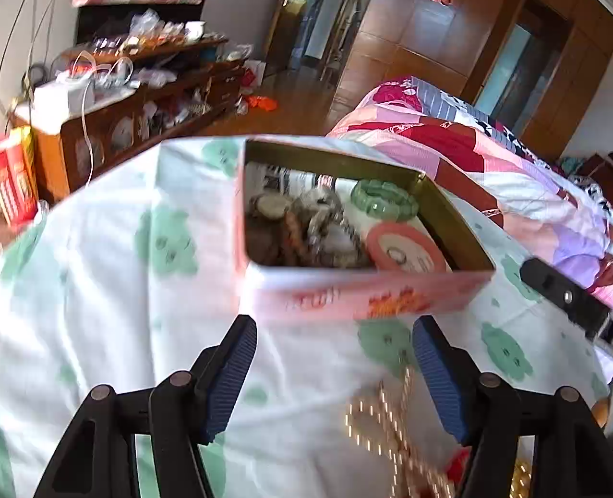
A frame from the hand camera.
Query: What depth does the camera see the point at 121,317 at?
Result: 14.5 cm
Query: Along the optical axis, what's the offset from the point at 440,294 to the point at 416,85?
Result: 113.4 cm
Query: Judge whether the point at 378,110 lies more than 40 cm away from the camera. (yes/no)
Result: yes
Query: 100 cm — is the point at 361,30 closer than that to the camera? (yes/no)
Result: no
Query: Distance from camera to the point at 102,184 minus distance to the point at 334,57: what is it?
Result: -311.6 cm
